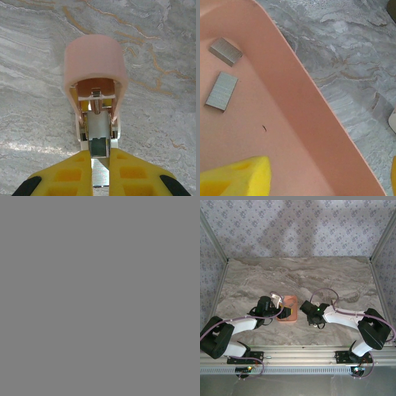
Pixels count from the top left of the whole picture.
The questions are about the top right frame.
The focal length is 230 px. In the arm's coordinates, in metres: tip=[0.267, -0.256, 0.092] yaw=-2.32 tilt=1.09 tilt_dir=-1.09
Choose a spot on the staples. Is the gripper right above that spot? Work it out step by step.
Staples: pixel (221, 91)
Where the gripper would land: (267, 187)
Offset right in the image ≈ -0.043 m
Offset up in the image ≈ 0.055 m
Image right, in the arm's axes = (cos(yaw), sin(yaw)) = (cos(-2.32), sin(-2.32)) = (-0.681, -0.732)
Image up, in the arm's axes = (-sin(yaw), cos(yaw)) = (0.732, -0.681)
Move = offset right * image right + offset up * image up = -0.043 * (-0.681, -0.732) + 0.055 * (0.732, -0.681) = (0.070, -0.006) m
Target = tip + move = (0.267, -0.256) + (0.070, -0.006) = (0.337, -0.262) m
Distance to move = sqrt(0.070^2 + (-0.006)^2) = 0.070 m
Lined up (within 0.02 m)? 0.070 >= 0.02, so no
